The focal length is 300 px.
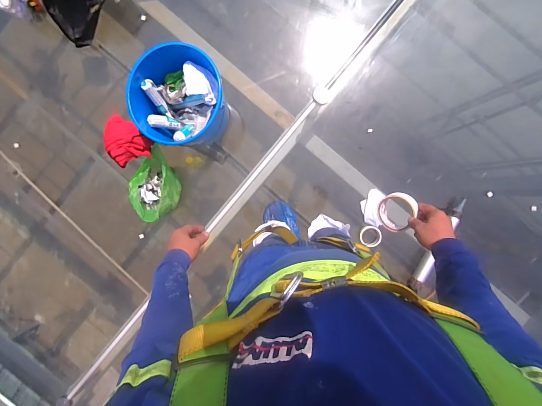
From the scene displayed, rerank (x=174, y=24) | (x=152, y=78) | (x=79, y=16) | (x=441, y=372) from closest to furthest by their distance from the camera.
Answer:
1. (x=441, y=372)
2. (x=152, y=78)
3. (x=79, y=16)
4. (x=174, y=24)

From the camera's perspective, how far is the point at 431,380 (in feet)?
0.724

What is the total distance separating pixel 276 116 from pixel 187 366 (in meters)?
1.821

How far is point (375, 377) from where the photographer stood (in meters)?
0.231

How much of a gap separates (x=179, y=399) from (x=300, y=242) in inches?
18.64

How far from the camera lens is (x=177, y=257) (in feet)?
1.951

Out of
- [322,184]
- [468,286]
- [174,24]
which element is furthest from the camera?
[322,184]

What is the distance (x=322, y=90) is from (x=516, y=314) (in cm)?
188.8

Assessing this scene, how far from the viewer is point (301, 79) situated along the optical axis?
141.8cm

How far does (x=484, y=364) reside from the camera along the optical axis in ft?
0.794

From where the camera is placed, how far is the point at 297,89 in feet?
4.829

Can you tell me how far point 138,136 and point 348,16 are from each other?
1123 millimetres

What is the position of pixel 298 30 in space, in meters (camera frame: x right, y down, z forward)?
(0.125, -0.805, 1.411)

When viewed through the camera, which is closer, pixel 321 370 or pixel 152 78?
pixel 321 370

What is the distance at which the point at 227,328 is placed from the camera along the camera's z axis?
0.283 meters

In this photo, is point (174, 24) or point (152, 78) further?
point (174, 24)

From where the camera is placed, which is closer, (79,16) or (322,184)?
(79,16)

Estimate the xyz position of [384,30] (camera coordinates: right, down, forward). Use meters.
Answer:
(0.527, -0.806, 1.434)

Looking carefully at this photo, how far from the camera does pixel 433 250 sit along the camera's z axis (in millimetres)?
594

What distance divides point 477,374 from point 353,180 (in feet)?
5.982

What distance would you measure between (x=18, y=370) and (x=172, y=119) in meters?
2.212

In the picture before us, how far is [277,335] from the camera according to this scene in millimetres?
274

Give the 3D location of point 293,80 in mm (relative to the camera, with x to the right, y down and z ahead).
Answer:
(104, -587, 1450)
